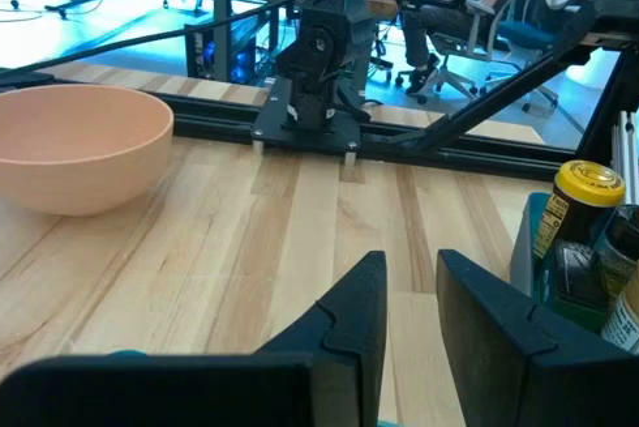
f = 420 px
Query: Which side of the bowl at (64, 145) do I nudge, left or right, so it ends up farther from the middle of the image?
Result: Right
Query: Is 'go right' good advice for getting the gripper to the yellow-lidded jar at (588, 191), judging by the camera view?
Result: Yes
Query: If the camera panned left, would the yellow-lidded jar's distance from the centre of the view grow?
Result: Yes
